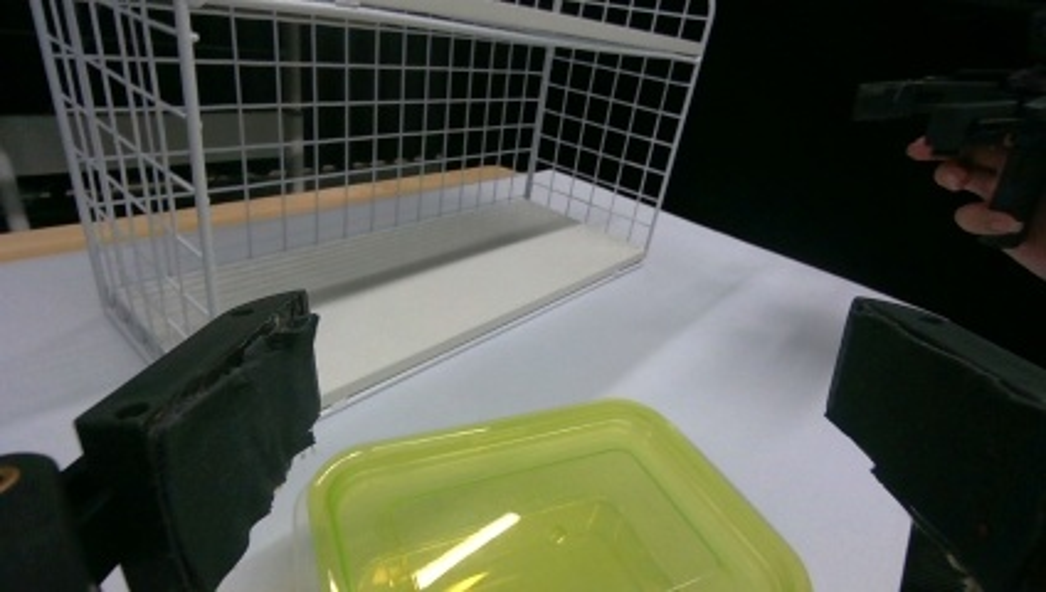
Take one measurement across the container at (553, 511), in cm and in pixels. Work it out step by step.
Physical size ≈ 18.8 cm
Edge pixels: (307, 495), (741, 495)
Apparent size = 741 - 307 = 434 px
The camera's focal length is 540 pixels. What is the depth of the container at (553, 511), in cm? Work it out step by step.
Depth = focal length × physical size / apparent size = 540 × 18.8 / 434 = 23.4 cm
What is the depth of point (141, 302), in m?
0.309
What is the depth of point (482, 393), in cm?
31.3
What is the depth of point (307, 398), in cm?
8.7
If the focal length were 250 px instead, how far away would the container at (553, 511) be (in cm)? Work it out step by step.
Depth = focal length × physical size / apparent size = 250 × 18.8 / 434 = 10.8 cm
